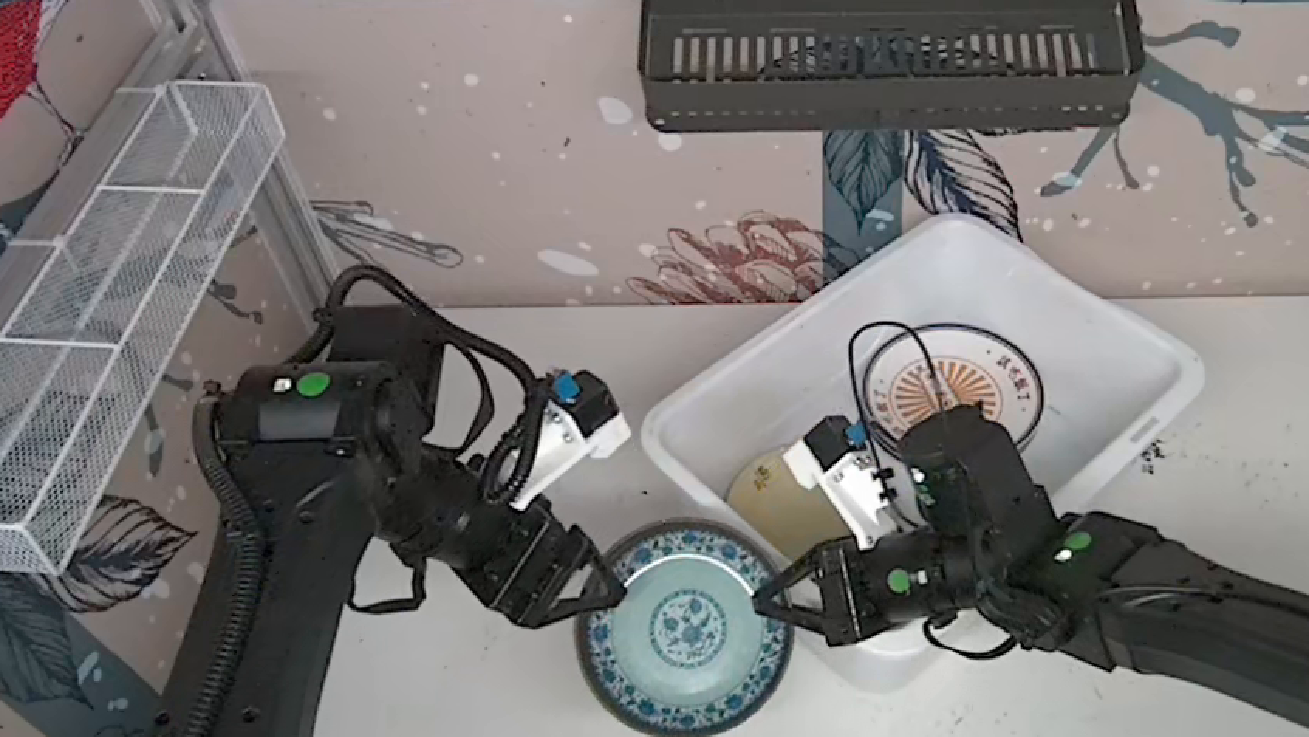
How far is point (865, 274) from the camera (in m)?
1.072
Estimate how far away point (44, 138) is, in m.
0.858
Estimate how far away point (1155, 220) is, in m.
1.198
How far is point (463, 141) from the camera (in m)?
1.105
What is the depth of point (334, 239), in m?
1.204
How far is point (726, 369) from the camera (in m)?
0.995
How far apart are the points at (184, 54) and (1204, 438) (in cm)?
100.0
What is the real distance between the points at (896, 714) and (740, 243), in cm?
53.6
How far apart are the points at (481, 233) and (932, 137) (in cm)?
48.5
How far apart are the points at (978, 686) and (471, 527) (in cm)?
48.2
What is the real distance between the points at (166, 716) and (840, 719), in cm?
58.1
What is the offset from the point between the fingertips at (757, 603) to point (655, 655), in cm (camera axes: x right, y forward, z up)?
-7.1, -1.1, -3.5
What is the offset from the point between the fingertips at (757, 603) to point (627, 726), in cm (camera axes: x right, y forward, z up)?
-8.6, -3.6, -7.8
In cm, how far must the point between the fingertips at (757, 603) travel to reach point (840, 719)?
19.2
